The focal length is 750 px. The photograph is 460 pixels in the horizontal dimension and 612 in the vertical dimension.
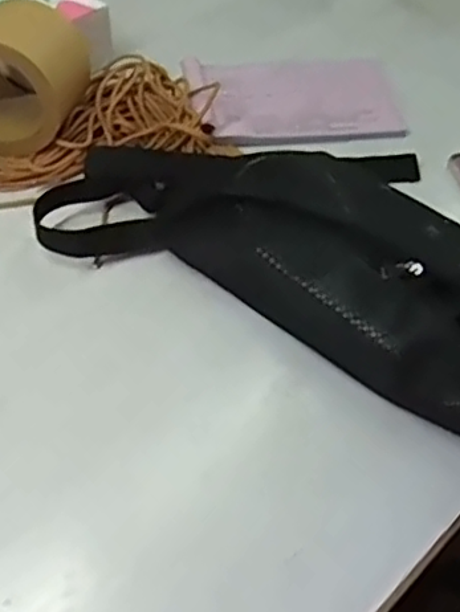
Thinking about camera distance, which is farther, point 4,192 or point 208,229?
point 4,192

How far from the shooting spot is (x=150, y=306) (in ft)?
1.776

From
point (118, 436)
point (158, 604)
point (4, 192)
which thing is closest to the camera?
point (158, 604)

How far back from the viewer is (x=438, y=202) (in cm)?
62.6

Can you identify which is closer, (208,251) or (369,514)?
(369,514)

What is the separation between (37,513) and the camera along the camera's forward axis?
0.456m

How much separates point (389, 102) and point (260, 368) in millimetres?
320

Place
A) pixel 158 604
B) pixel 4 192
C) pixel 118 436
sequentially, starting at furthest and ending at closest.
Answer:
pixel 4 192 > pixel 118 436 > pixel 158 604

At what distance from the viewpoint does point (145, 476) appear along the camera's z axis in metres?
0.474

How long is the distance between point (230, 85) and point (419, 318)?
0.311 metres

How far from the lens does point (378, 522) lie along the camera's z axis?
0.460 m

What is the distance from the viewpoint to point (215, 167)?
57.5 centimetres

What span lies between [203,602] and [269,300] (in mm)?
188

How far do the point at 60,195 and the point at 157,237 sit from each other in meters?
0.078

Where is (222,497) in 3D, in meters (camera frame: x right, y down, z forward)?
(-0.005, 0.110, 0.469)

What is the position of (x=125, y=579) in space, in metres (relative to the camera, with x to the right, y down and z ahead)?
(-0.057, 0.145, 0.439)

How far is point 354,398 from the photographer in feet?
1.655

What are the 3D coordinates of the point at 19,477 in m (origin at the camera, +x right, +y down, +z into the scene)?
(-0.125, 0.099, 0.469)

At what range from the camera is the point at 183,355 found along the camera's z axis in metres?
0.526

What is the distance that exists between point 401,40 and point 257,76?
22.2 centimetres

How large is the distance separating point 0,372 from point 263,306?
0.593ft

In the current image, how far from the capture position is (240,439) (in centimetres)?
49.2

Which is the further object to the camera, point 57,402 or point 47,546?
point 57,402
